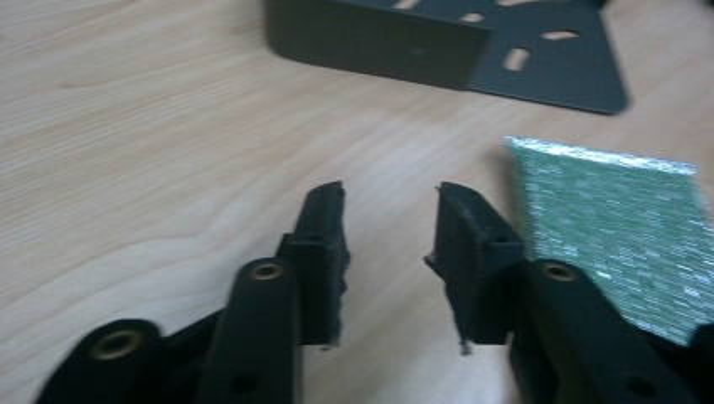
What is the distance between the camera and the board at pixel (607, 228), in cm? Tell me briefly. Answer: Along the camera's viewing axis, the board at pixel (607, 228) is 16.1 centimetres out.
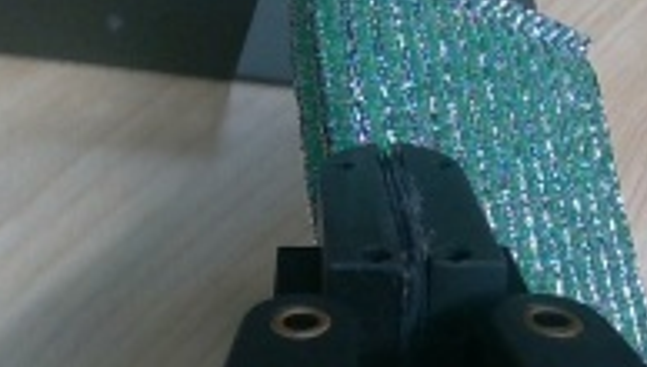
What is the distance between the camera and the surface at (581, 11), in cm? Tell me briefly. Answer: Along the camera's viewing axis, the surface at (581, 11) is 25.2 centimetres out.
